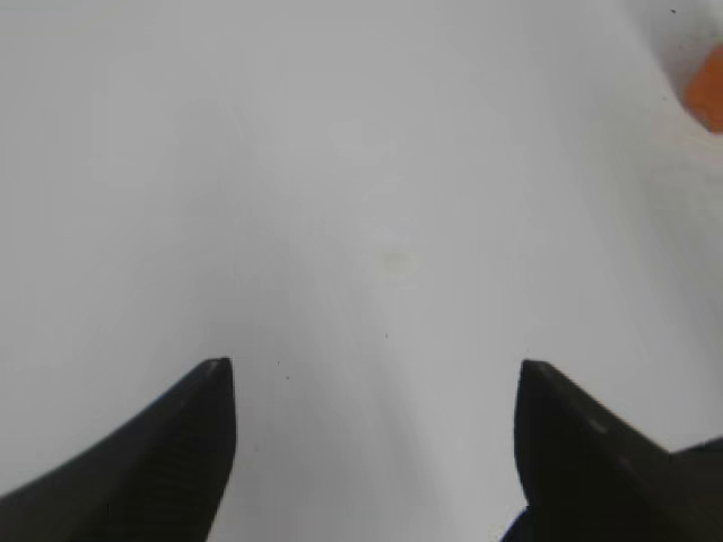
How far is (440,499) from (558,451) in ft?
0.726

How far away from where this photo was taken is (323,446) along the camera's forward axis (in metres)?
0.307

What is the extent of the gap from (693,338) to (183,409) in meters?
0.315

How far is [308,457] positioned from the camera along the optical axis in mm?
305

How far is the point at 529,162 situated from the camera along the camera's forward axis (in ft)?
1.187

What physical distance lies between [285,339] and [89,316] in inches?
4.73

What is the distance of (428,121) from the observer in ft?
1.236

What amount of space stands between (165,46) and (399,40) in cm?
17.1

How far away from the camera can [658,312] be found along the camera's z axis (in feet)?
1.065

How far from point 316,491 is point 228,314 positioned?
113mm

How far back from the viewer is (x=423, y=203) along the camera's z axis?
0.356m

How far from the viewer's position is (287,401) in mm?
316

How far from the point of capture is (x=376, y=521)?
0.963 feet

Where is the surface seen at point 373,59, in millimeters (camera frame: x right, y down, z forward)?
(8, -138, 398)

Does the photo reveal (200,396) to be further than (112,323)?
No

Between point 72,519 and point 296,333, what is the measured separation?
26.5cm

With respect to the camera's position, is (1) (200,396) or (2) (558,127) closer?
(1) (200,396)

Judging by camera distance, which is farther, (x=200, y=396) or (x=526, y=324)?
(x=526, y=324)

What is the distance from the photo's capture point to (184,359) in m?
0.327

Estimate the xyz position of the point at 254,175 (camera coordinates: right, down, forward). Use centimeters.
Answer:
(-7.1, -5.1, 36.9)

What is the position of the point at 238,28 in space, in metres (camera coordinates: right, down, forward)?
(-0.091, -0.166, 0.414)
